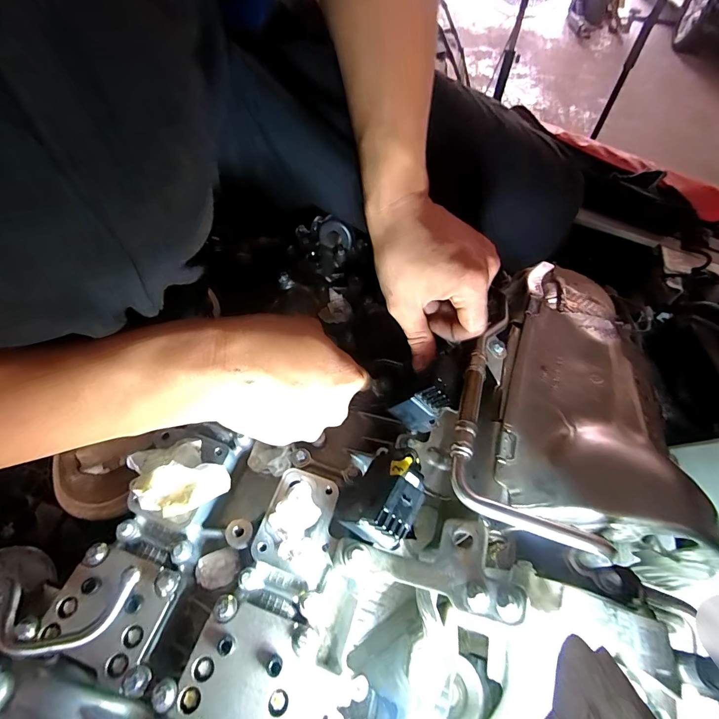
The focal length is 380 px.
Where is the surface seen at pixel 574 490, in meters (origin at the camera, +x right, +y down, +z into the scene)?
(0.141, 0.086, 0.247)

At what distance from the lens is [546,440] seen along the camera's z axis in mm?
276

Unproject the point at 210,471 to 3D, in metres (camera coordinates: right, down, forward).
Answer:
(-0.111, 0.083, 0.279)

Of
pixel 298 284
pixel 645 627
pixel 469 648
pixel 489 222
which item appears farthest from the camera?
pixel 298 284

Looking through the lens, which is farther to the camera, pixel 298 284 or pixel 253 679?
pixel 298 284

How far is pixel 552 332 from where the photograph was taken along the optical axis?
1.124 feet

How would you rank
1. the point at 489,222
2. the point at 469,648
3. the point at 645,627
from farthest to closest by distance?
the point at 489,222
the point at 469,648
the point at 645,627

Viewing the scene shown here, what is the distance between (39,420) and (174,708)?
0.183 metres

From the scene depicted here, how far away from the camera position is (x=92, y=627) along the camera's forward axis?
20.7cm

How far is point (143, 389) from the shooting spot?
17.7 centimetres

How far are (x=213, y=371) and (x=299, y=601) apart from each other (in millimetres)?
170

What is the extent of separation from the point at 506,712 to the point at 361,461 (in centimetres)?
18.3

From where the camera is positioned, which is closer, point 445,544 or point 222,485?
point 445,544

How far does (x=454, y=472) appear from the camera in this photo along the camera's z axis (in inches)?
9.37

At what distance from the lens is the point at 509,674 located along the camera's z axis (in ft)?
0.803

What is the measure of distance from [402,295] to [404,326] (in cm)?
2.6

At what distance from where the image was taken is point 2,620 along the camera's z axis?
0.204 m

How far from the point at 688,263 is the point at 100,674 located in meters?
0.799

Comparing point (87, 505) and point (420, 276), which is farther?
point (87, 505)

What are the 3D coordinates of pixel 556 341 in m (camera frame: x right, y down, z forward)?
(0.176, -0.016, 0.336)

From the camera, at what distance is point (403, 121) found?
0.801 ft

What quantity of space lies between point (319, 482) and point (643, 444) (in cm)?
23.7

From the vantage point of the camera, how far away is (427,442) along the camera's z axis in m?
0.321
